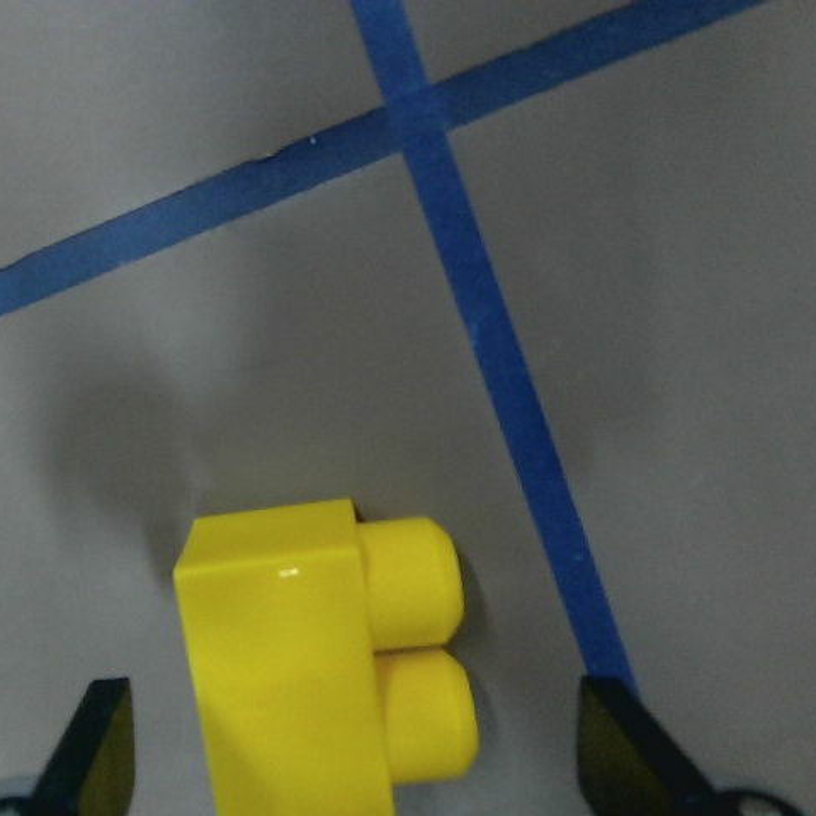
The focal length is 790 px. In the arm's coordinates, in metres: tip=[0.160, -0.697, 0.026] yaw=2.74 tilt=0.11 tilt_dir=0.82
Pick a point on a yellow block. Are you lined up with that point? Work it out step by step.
Yellow block: at (294, 682)
Where the gripper would land: (359, 693)
Error right in the picture ≈ -0.013 m
Error up in the picture ≈ 0.004 m
Picture right, in the arm's axes = (cos(yaw), sin(yaw)) = (cos(2.74), sin(2.74)) = (-0.920, 0.391)
Picture up, in the arm's axes = (-sin(yaw), cos(yaw)) = (-0.391, -0.920)
Move = error right × picture right + error up × picture up = -0.013 × (-0.920, 0.391) + 0.004 × (-0.391, -0.920) = (0.010, -0.009) m
Goal = tip + move = (0.160, -0.697) + (0.010, -0.009) = (0.170, -0.706) m
Length of the move = √(0.010² + (-0.009)²) = 0.013 m
Lined up (within 0.02 m)? 0.013 < 0.02, so yes
